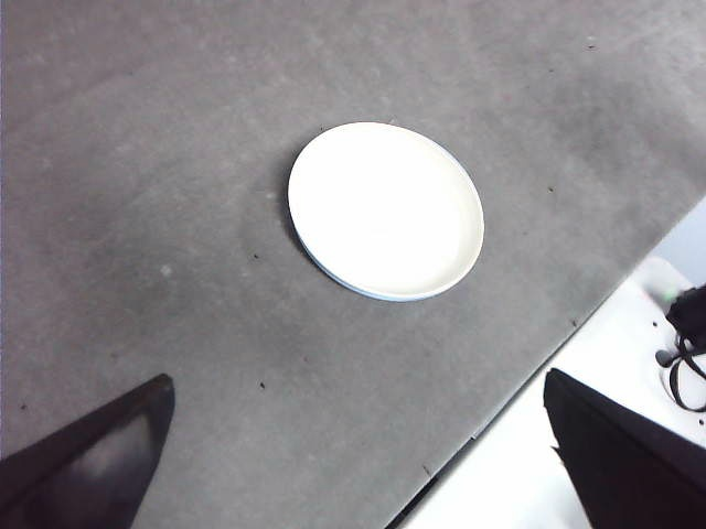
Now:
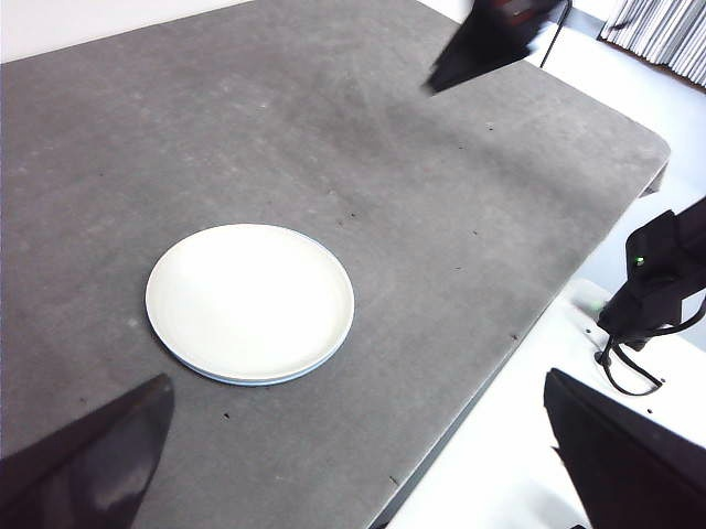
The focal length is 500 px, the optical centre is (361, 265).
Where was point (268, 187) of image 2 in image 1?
[321, 107]
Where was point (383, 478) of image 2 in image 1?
[416, 468]
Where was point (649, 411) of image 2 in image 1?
[700, 422]
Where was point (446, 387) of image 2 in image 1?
[492, 375]
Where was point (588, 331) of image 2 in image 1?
[655, 324]
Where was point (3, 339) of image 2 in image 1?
[29, 277]
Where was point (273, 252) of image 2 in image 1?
[322, 198]
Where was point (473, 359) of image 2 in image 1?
[525, 346]
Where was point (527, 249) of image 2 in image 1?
[606, 216]
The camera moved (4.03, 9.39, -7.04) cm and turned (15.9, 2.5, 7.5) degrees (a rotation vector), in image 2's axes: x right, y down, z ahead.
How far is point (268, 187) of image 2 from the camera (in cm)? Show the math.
Match in image 1: (321, 107)
Lens distortion: small
With the camera's turn undone = (321, 107) rotated by (-15.9, -2.5, -7.5) degrees = (291, 258)
Shift in y = 258 - 187 = 71 px
Pixels from centre = 258 - 265 = -7 px
Depth = (focal length * move down - pixels from centre * move ahead) / shift = (500 * 9.39 - (-7) * (-7.04)) / 71 = (4695 - 49.28) / 71 = 4645.72 / 71 = 65.4 cm
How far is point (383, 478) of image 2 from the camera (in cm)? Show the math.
Match in image 1: (416, 468)
Lens distortion: small
With the camera's turn undone = (416, 468) rotated by (-15.9, -2.5, -7.5) degrees = (442, 644)
Shift in y = 644 - 478 = 166 px
Pixels from centre = 644 - 265 = 379 px
Depth = (focal length * move down - pixels from centre * move ahead) / shift = (500 * 9.39 - 379 * (-7.04)) / 166 = (4695 - (-2668.16)) / 166 = 7363.16 / 166 = 44.4 cm
